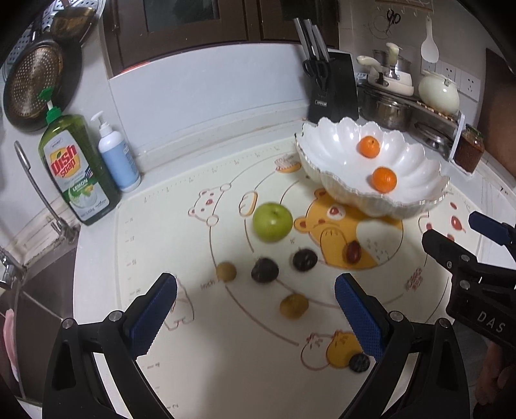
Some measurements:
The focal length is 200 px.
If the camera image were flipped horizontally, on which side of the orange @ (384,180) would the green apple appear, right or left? Right
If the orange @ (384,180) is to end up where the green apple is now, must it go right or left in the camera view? Left
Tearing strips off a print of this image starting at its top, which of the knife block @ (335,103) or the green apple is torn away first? The knife block
